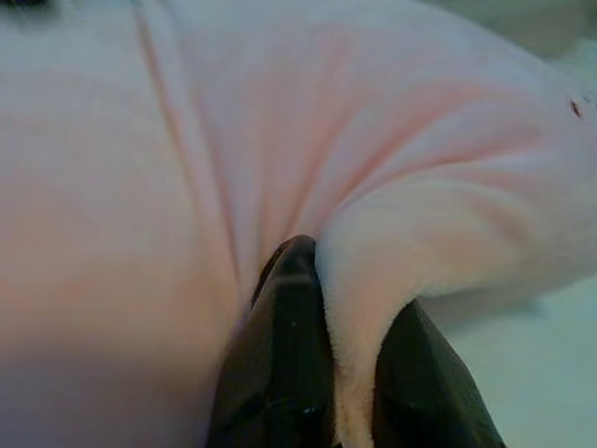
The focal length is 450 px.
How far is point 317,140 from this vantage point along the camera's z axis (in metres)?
0.116

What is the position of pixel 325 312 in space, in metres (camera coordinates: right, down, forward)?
(0.004, 0.013, 0.067)

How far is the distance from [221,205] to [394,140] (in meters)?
0.047

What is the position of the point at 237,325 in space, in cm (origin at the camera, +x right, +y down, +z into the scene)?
(-1.2, 2.0, 8.8)

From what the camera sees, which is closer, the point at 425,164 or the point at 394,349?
the point at 394,349

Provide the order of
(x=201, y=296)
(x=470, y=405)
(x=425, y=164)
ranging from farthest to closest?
1. (x=425, y=164)
2. (x=201, y=296)
3. (x=470, y=405)

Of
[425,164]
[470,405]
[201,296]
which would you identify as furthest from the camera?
[425,164]

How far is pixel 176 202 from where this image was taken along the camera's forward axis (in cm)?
10.1

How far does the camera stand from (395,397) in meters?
0.058

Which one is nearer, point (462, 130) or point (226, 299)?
point (226, 299)

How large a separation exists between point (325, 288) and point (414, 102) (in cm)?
7.2

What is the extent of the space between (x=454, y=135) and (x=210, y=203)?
6.3 centimetres

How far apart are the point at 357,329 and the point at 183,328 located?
36mm

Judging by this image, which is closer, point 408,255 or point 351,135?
point 408,255

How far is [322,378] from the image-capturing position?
59 millimetres

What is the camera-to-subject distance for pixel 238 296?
8.9 centimetres

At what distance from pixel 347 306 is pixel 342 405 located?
0.046ft

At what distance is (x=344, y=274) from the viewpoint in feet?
0.233

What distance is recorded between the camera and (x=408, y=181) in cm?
10.4

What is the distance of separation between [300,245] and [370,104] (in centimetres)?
5.9

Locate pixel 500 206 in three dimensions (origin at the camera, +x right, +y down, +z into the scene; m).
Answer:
(0.044, -0.004, 0.099)

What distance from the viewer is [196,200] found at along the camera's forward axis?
0.103 m

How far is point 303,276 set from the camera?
0.232 ft
